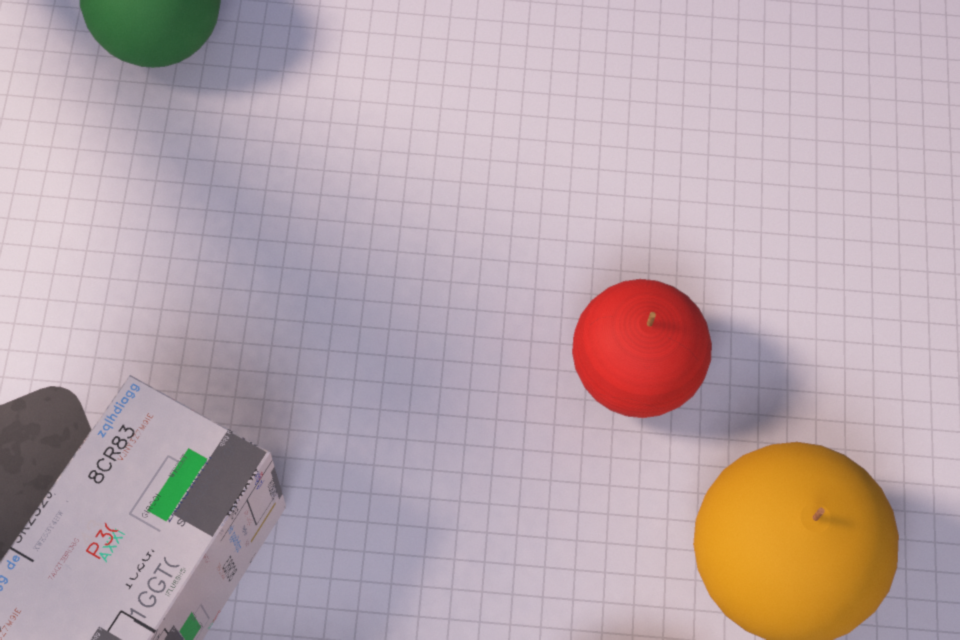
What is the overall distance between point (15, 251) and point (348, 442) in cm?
18.4

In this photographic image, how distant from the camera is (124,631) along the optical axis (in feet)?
2.016

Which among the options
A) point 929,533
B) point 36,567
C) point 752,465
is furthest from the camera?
point 929,533

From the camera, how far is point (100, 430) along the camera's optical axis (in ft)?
2.116

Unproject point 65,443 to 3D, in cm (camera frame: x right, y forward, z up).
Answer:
(-18.6, 72.5, -5.5)

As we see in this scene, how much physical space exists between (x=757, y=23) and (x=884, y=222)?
124 millimetres

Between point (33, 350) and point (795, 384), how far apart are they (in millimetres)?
351

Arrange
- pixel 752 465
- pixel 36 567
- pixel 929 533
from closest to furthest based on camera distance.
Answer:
pixel 36 567 < pixel 752 465 < pixel 929 533

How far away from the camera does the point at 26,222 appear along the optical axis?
76.7 cm

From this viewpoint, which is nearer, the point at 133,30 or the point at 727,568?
the point at 727,568

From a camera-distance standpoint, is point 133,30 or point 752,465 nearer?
point 752,465

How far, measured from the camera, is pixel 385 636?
696 mm

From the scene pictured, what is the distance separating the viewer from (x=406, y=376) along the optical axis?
0.742 metres

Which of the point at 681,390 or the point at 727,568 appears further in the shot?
the point at 681,390

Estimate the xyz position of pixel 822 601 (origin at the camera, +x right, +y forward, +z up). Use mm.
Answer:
(136, 640, -111)

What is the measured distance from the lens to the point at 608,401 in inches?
27.84

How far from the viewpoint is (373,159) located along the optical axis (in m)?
0.785

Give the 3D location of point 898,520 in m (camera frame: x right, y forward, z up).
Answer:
(0.187, 0.723, -0.090)

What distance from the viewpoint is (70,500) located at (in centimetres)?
63.4

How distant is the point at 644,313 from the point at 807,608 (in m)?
0.142

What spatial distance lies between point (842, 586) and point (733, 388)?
13.1 centimetres

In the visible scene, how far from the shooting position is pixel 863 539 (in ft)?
2.109

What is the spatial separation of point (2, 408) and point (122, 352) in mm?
59
